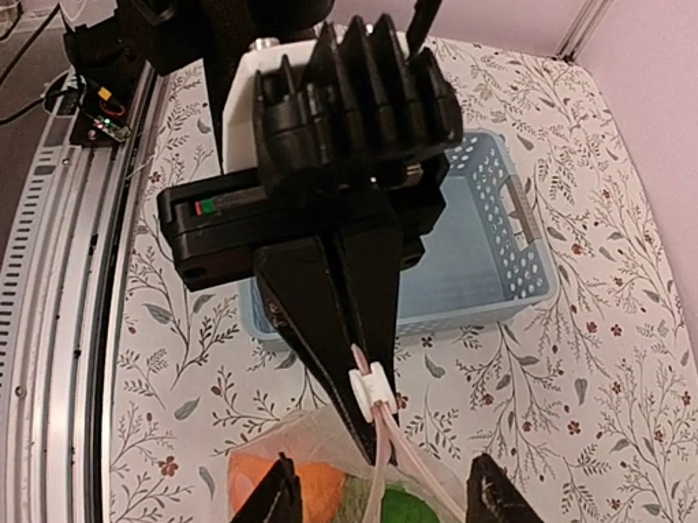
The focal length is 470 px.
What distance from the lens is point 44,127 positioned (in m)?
0.51

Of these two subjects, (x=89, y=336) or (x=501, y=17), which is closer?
(x=89, y=336)

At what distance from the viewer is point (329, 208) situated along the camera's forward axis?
0.473 ft

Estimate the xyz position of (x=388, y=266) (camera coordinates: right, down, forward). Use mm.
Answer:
(12, 2, 145)

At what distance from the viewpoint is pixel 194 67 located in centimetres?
58.6

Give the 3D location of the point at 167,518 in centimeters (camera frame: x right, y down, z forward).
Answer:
(-16.5, 23.1, 35.4)

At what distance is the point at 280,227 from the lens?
0.14 m

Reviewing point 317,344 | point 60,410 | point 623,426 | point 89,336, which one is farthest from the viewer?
point 623,426

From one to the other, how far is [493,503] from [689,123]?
68.3cm

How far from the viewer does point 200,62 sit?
591 millimetres

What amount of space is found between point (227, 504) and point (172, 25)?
374 mm

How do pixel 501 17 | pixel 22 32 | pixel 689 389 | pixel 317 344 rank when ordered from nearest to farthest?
pixel 317 344 → pixel 689 389 → pixel 22 32 → pixel 501 17

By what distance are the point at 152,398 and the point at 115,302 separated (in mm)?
106

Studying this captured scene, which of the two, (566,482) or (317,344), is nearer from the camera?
(317,344)

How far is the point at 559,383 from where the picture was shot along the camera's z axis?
0.47m

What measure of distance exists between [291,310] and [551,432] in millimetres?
415

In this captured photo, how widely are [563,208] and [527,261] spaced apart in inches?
6.84

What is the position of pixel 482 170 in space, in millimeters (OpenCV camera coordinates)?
(156, -107, 521)

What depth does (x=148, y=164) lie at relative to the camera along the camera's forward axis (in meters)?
0.51

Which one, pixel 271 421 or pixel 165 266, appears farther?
pixel 165 266

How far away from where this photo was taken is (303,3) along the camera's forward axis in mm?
154

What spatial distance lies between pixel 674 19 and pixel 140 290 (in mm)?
805

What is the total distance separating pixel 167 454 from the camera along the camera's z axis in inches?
14.98
